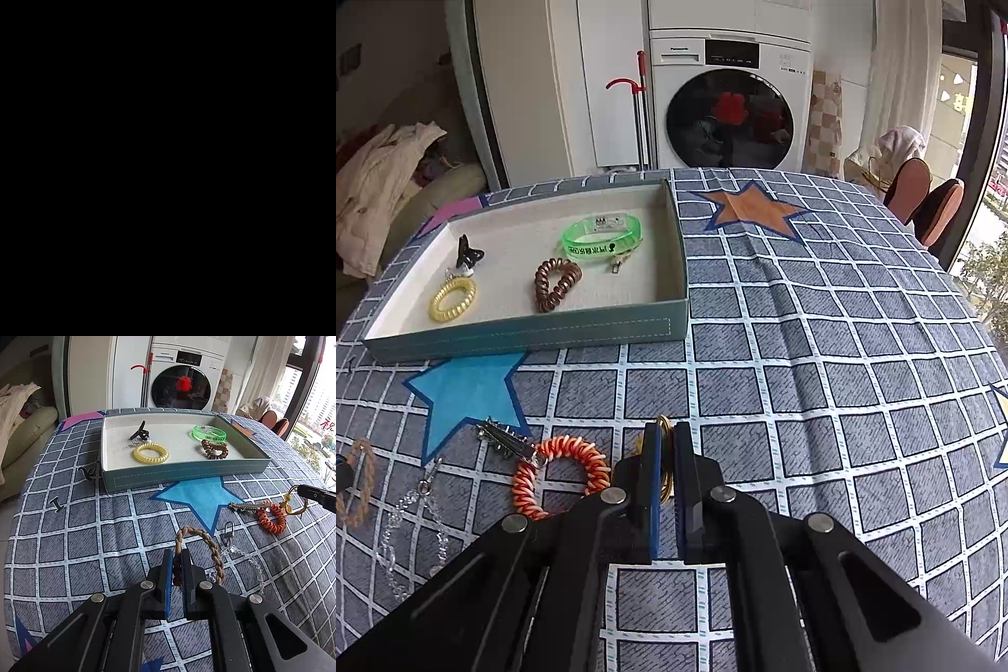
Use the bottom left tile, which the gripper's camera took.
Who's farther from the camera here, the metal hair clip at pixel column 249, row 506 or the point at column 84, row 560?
The metal hair clip at pixel column 249, row 506.
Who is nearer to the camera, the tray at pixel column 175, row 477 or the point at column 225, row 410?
The tray at pixel column 175, row 477.
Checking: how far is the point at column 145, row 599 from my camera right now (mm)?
65 mm.
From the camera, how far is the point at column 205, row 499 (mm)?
210 mm.
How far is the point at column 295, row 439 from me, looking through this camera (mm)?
2978 mm.
